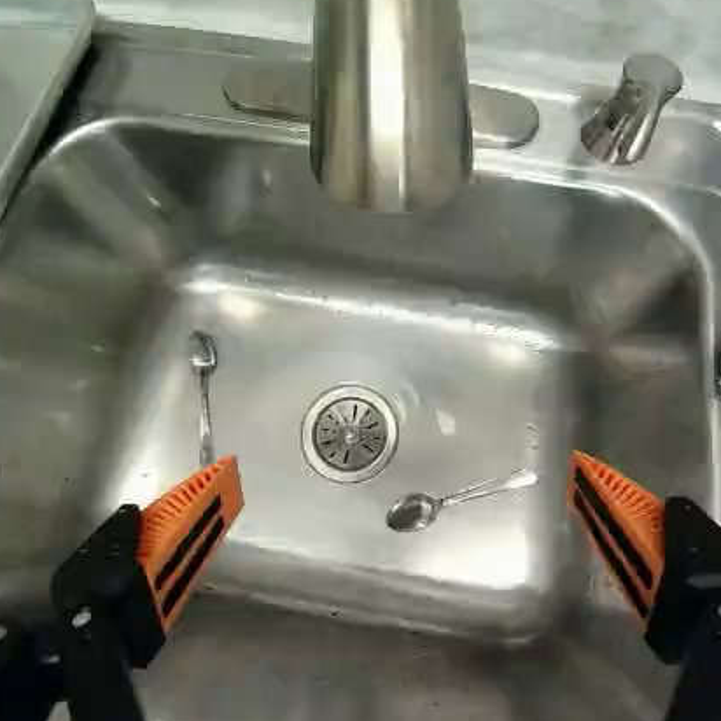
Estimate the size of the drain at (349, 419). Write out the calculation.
Real size ≈ 11.2 cm
Endpoints: (349, 385), (349, 482)
Size in pixels = 482 − 385 = 97 px
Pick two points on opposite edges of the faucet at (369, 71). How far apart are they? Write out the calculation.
Real size ≈ 4.5 cm
Endpoints: (314, 71), (466, 71)
Size in pixels = 466 − 314 = 152 px
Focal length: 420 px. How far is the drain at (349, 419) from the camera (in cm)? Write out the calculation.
Depth = focal length × real size ÷ size in pixels = 420 × 11.2 ÷ 97 = 48.5 cm
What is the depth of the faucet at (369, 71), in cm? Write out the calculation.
Depth = focal length × real size ÷ size in pixels = 420 × 4.5 ÷ 152 = 12.4 cm
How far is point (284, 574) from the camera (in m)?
0.443
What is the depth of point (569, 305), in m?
0.458
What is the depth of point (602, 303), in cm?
42.4
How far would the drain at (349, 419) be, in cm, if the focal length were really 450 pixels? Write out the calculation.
Depth = focal length × real size ÷ size in pixels = 450 × 11.2 ÷ 97 = 52.0 cm
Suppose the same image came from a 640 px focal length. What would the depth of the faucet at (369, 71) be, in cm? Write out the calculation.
Depth = focal length × real size ÷ size in pixels = 640 × 4.5 ÷ 152 = 18.9 cm
